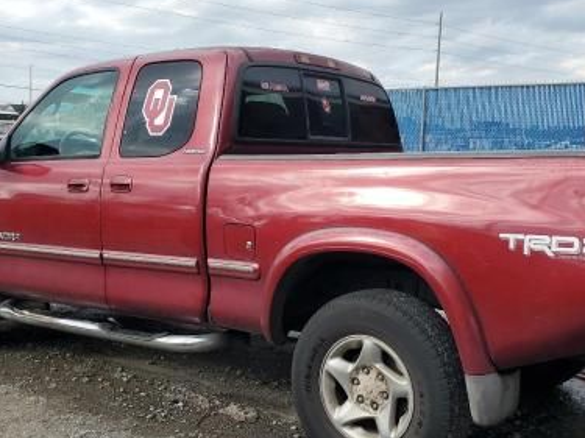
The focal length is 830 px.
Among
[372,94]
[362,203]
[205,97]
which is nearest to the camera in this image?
[362,203]

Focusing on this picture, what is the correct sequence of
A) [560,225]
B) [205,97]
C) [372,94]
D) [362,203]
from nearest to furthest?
[560,225] → [362,203] → [205,97] → [372,94]

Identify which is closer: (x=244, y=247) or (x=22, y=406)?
(x=244, y=247)

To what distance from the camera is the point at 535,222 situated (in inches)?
118

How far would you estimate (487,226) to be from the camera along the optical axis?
123 inches

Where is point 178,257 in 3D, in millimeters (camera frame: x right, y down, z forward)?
(-563, 195, 4179)

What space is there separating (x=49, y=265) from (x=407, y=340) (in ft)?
8.20

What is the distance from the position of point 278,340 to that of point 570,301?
1.50 meters

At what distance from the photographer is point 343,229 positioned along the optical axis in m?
3.53

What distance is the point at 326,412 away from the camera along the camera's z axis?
3.65 m

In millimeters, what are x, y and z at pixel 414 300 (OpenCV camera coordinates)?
(511, 340, 3460)

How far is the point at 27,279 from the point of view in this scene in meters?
5.12

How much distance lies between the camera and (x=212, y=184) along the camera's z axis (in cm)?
404

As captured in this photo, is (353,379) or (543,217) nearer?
(543,217)

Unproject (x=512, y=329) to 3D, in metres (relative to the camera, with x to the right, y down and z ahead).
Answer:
(0.84, 0.42, 3.11)

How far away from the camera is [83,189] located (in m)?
4.67

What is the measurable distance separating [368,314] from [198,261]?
1.02m

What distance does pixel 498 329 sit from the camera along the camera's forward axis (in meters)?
3.14

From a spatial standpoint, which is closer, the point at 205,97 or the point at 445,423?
the point at 445,423

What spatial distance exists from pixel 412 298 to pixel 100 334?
205 centimetres

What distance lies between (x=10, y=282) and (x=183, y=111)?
1.73 meters

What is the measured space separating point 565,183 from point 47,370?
11.9 feet

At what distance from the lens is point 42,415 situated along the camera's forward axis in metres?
4.53
